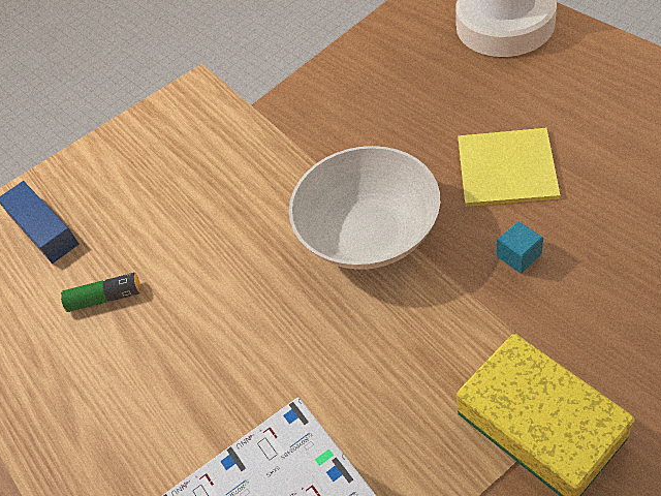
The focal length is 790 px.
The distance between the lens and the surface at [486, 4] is 33.4 inches.
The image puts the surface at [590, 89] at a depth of 32.4 inches.
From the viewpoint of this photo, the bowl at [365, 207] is 30.2 inches away.
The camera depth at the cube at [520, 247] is 27.0 inches.
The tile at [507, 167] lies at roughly 30.3 inches from the camera.
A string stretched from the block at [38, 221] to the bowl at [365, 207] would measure 12.7 inches.
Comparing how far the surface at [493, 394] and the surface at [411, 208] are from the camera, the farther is the surface at [411, 208].
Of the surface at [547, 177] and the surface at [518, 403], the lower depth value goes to the surface at [518, 403].
